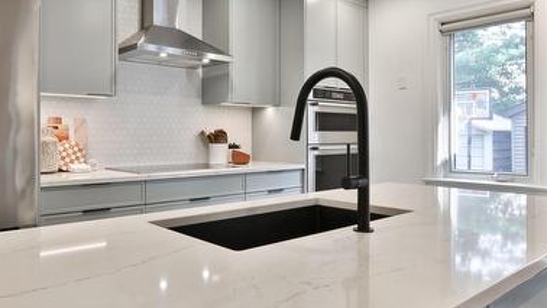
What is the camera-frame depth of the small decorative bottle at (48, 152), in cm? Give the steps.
Opposite edges: (49, 127), (49, 172)
Physical size parallel to the image plane: about 27.8 cm
Apparent size = 172 - 127 = 45 px
Focal length: about 440 px
Depth = focal length * physical size / apparent size = 440 * 27.8 / 45 = 271.8 cm
